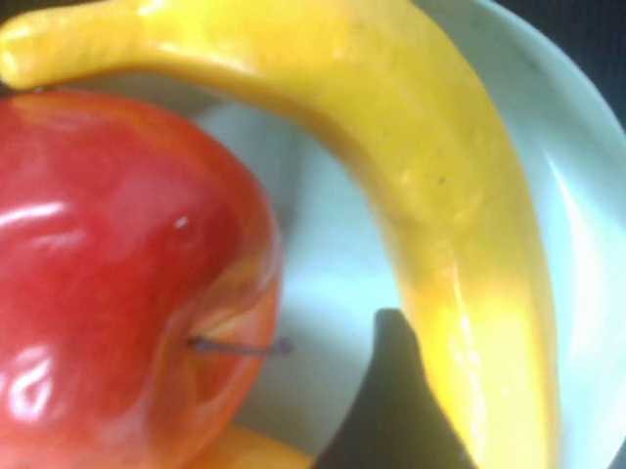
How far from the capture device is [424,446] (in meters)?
0.069

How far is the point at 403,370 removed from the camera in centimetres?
8.9

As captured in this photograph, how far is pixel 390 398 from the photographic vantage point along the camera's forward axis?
0.081 metres

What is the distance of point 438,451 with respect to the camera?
0.068 metres

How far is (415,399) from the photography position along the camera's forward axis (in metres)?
0.081

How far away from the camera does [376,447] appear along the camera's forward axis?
6.9cm

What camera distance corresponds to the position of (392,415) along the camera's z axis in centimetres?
7.7
